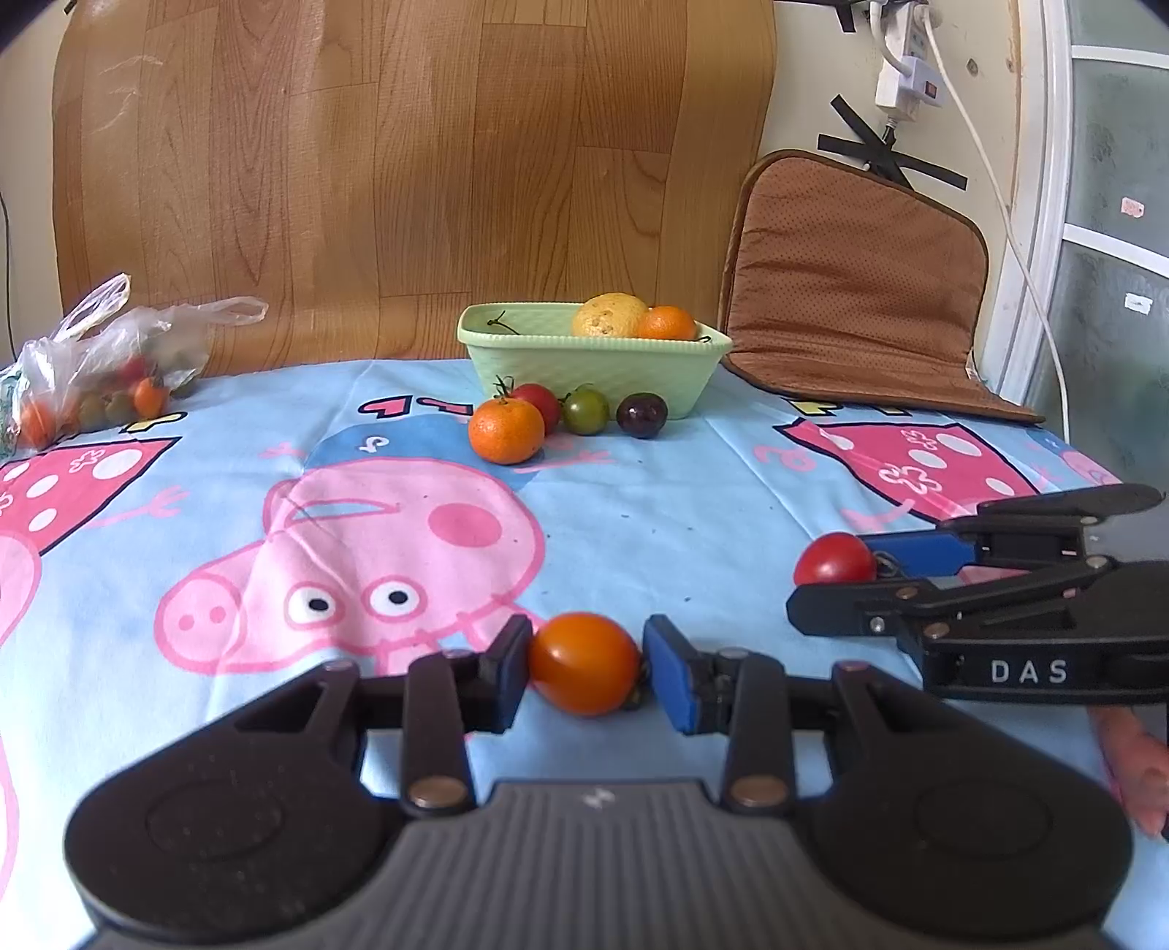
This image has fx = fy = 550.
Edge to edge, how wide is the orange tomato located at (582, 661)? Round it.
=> roughly 3 cm
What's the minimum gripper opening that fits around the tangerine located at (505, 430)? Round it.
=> roughly 4 cm
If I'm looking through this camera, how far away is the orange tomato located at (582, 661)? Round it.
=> roughly 14 cm
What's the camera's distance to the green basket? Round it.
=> roughly 29 cm
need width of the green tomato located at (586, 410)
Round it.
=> roughly 3 cm
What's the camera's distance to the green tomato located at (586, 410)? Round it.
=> roughly 30 cm
